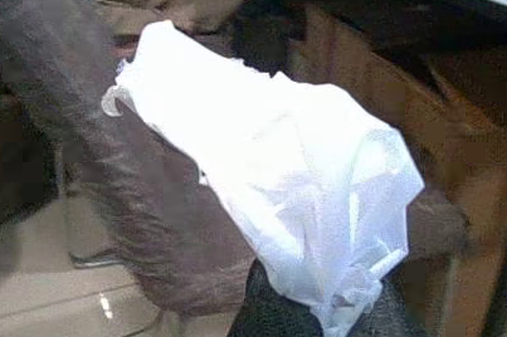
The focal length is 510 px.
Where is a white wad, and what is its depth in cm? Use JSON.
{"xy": [277, 160], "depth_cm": 7.8}
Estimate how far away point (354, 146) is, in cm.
7.5
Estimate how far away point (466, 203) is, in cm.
78.0
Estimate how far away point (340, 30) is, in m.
1.05
